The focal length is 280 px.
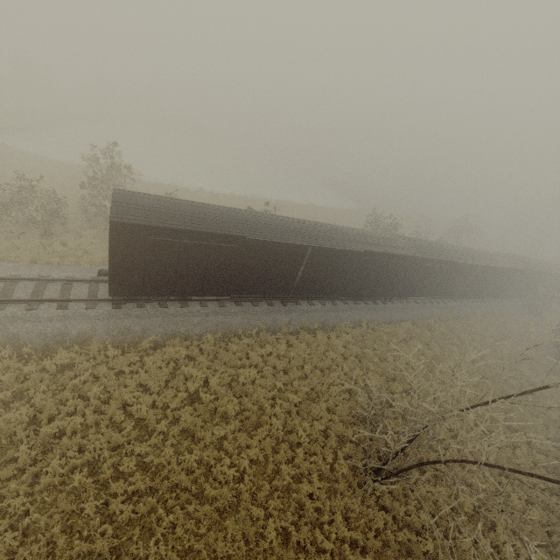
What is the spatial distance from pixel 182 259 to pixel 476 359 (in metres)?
21.6

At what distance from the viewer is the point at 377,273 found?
61.9 feet

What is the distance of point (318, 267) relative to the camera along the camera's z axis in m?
16.3

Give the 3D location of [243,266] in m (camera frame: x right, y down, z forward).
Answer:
(-1.84, -0.69, 14.20)

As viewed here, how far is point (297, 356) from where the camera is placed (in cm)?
1472

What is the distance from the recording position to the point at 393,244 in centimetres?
1919

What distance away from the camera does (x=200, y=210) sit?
13.4 meters

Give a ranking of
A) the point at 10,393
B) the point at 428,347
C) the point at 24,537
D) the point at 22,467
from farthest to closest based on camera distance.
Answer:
the point at 428,347
the point at 10,393
the point at 22,467
the point at 24,537

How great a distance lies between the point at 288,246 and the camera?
1452cm

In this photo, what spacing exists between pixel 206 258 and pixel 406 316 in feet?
55.2

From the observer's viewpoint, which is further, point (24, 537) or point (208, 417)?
point (208, 417)

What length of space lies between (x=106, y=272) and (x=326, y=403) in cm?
1210

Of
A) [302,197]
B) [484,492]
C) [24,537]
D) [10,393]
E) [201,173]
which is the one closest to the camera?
[24,537]

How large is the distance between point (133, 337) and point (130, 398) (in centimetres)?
287

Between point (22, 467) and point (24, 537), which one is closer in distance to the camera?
point (24, 537)

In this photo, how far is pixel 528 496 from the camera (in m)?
12.3

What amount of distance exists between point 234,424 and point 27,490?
240 inches

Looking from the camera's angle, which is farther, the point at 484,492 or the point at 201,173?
the point at 201,173

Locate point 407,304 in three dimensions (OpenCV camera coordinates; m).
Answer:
(10.78, 2.11, 23.72)

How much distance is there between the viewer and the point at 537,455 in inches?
566

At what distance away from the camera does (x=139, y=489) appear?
28.0 feet
